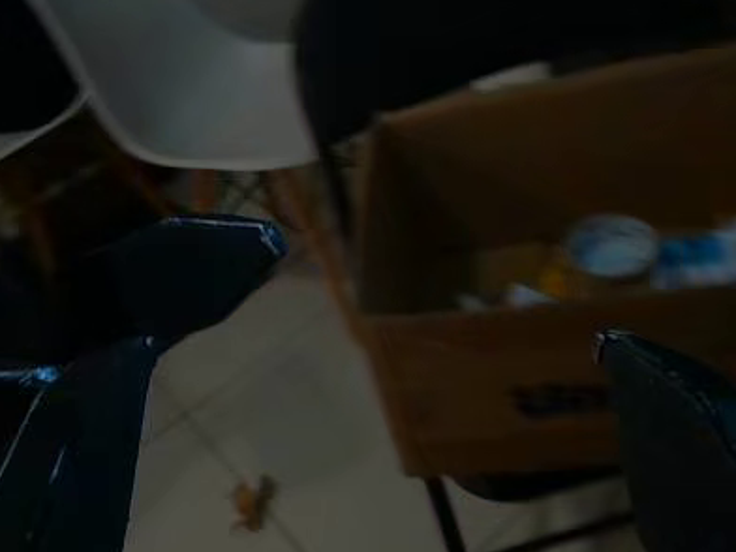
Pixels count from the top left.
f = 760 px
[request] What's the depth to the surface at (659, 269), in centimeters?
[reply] approx. 60.8cm
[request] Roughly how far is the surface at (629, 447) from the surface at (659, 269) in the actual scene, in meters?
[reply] approx. 0.538m
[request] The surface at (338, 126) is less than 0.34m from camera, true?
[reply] no
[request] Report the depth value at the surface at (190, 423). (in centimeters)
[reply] approx. 115.2cm
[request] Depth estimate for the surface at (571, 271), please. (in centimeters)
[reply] approx. 61.7cm
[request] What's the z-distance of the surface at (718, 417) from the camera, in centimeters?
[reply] approx. 8.2cm
